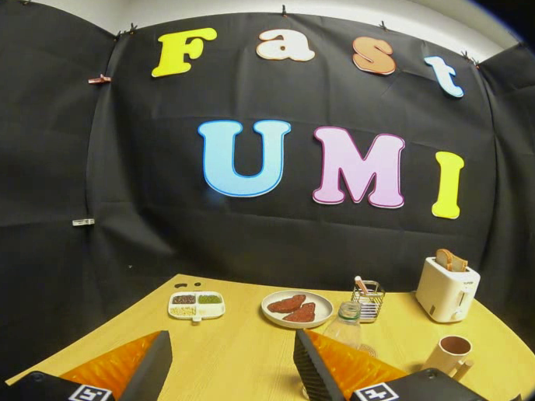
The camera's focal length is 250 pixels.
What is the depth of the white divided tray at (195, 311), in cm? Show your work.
True size ≈ 16.5 cm
Edge pixels: (168, 307), (225, 305)
Size in pixels = sqrt((225 - 168)^2 + (307 - 305)^2) = 57 px
Depth = focal length * true size / size in pixels = 250 * 16.5 / 57 = 72.4 cm
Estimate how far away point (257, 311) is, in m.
0.719
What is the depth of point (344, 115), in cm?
85.0
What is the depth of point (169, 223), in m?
0.983
